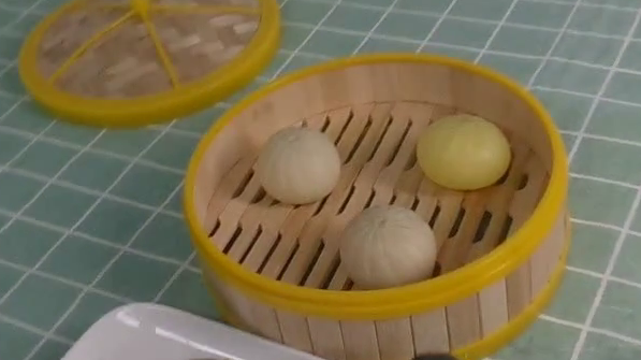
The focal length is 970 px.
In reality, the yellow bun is 5.4 centimetres wide.
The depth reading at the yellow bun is 56.1 centimetres.
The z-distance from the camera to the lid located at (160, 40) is 77.3 centimetres.
